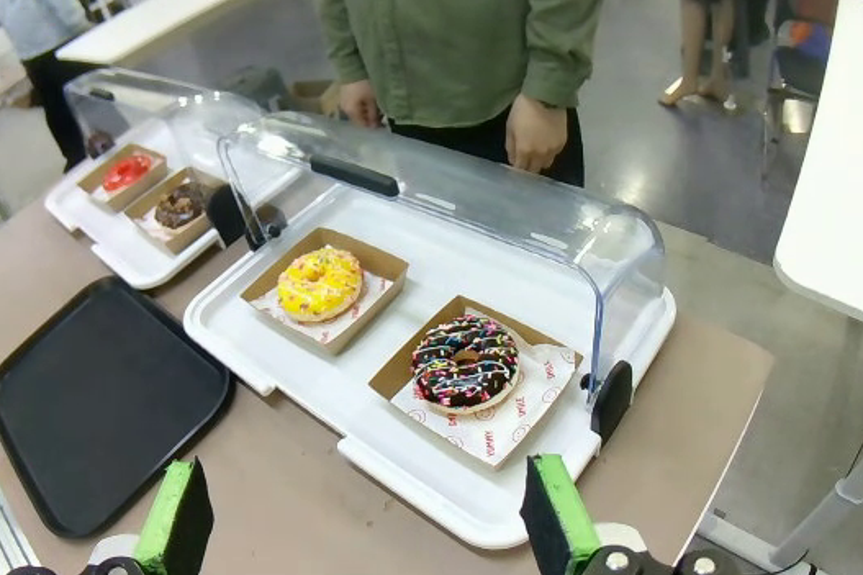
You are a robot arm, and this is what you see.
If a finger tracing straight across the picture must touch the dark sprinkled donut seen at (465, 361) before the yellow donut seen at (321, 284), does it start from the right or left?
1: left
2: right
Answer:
2
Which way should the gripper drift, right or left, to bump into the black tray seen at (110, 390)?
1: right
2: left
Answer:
2
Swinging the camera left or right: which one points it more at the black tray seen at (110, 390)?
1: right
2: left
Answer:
2
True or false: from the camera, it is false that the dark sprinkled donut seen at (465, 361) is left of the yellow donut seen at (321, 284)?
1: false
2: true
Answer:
2
